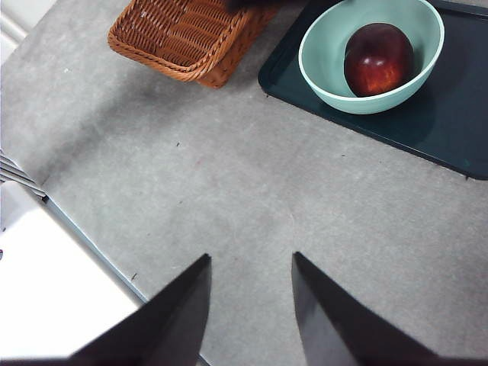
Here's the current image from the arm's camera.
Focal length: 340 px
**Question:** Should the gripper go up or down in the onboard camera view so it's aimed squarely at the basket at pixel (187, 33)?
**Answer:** up

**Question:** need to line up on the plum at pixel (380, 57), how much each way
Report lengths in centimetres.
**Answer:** right: 10.8 centimeters, up: 6.5 centimeters

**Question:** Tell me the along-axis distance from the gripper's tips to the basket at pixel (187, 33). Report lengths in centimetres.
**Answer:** 41.3 centimeters

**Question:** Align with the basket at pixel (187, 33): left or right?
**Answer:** left

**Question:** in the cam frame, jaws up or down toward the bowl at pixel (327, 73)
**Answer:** up

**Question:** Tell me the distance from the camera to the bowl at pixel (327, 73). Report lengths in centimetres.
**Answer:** 34.1 centimeters

